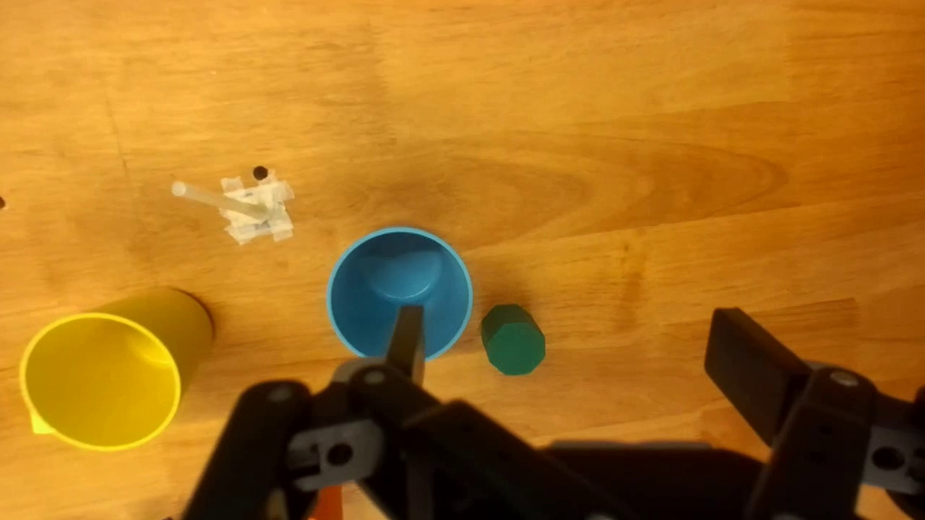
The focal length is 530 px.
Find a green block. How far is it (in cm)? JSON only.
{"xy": [514, 343], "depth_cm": 34.2}
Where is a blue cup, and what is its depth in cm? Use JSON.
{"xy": [386, 281], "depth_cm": 36.3}
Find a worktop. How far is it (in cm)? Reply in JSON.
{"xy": [686, 180], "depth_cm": 36.9}
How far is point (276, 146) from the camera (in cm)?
33.6
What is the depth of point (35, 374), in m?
0.277
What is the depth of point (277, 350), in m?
0.367
